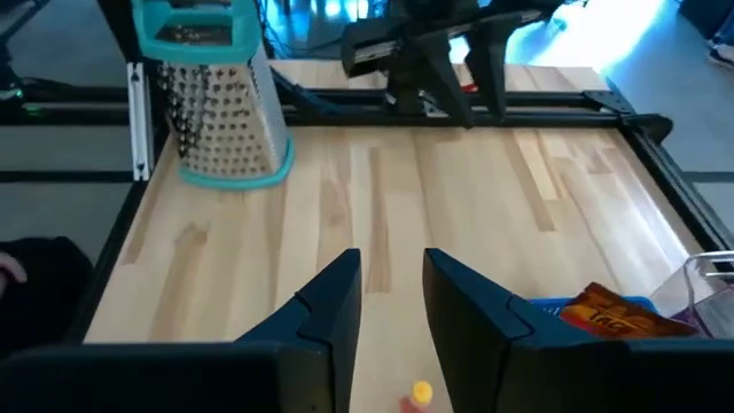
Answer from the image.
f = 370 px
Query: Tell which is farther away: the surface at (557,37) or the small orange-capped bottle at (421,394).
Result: The surface at (557,37).
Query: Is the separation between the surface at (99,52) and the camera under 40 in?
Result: Nope.
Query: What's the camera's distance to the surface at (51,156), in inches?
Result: Around 65.2 in.
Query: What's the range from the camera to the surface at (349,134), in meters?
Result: Around 0.586 m.
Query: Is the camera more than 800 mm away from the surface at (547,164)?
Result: Nope.
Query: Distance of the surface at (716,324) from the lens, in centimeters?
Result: Around 31.3 cm.
